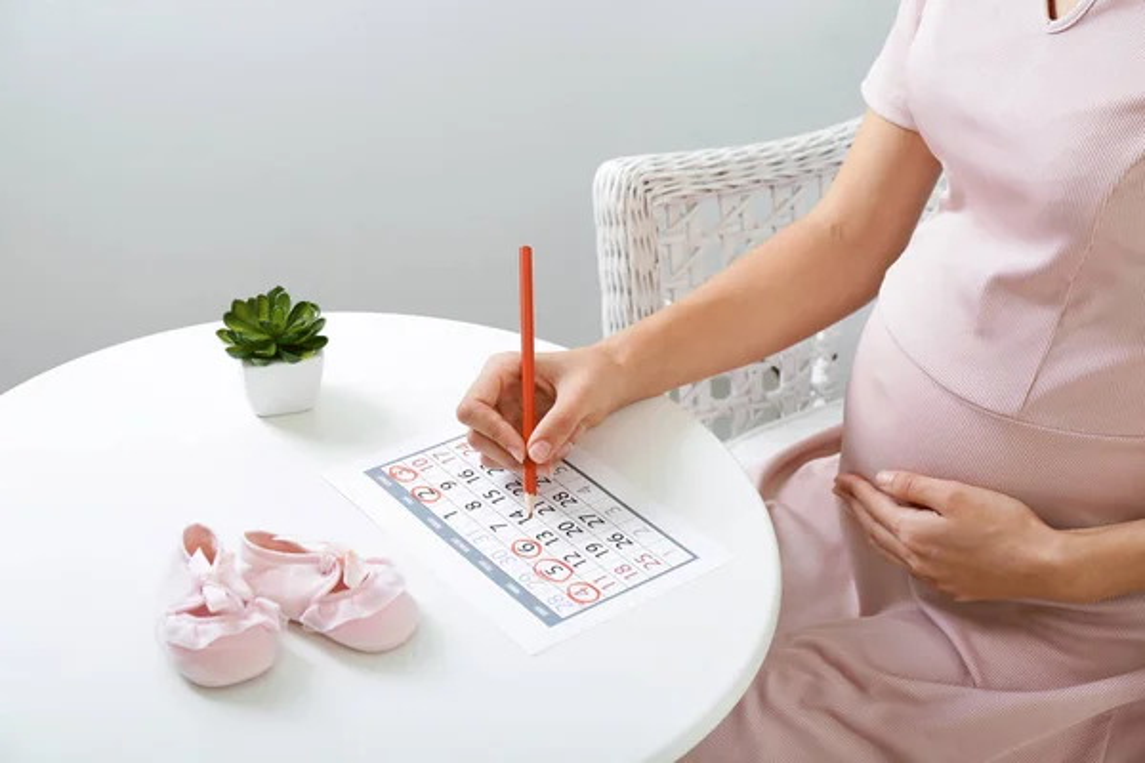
Across, is the pink baby shoe @ [333, 590] bigger than 0.071 feet? Yes or no?
Answer: yes
distance from camera to the pink baby shoe @ [333, 590], in feet? Round it.
Answer: 4 feet
Tell which is farther away: the white ceramic pot or the white wicker chair.
Answer: the white wicker chair
From this vantage point, how far off is the orange pencil, in feet? Round it.
Answer: 5 feet
